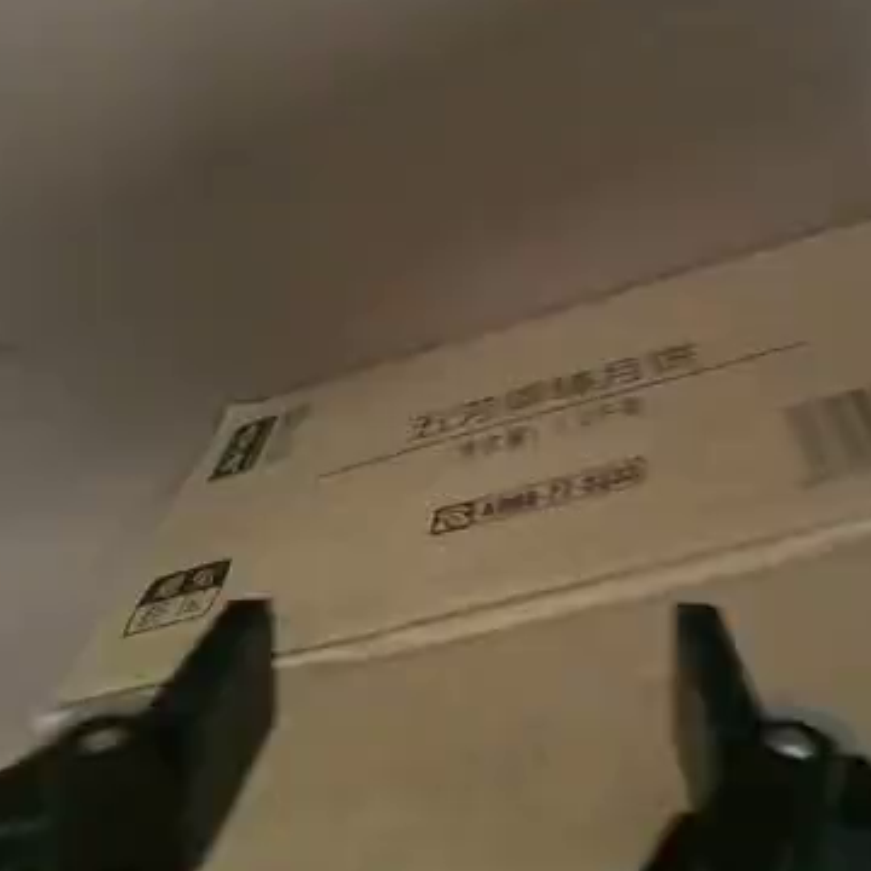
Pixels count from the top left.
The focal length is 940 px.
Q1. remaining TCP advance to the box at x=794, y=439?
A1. around 14.8 centimetres

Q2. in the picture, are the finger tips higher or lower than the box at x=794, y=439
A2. lower

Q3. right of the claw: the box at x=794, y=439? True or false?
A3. true

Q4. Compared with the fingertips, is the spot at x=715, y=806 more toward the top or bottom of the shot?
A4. bottom

